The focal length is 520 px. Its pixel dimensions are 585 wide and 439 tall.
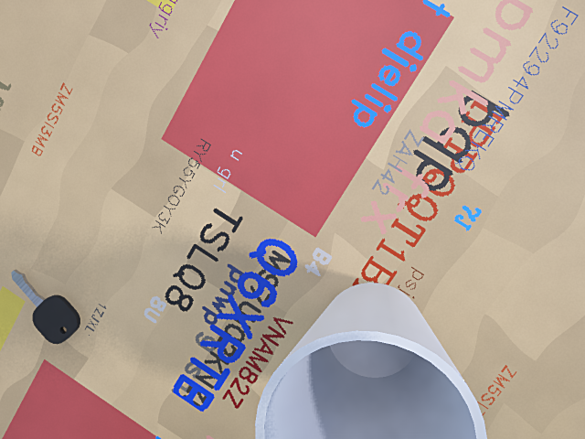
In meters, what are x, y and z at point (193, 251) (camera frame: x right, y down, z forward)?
(-0.051, 0.016, 0.265)

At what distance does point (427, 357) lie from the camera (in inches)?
6.03

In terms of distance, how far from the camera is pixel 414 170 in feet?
0.79

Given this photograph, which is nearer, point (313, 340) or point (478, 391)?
point (313, 340)

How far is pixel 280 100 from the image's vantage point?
247 mm

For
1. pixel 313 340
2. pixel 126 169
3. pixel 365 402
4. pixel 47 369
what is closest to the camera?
pixel 313 340

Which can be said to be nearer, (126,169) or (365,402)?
(365,402)

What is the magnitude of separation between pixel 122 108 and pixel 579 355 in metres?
0.25

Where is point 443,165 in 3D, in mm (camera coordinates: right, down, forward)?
(70, -25, 238)

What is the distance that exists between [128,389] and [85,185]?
0.11m

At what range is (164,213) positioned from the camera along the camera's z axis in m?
0.27

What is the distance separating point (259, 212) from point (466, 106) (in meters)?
0.11

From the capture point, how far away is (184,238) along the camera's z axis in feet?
0.87

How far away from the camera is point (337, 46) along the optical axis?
0.784 ft

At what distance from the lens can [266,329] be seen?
0.26 metres

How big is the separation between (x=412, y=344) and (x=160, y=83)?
0.584 ft

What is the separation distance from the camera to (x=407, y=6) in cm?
23.1
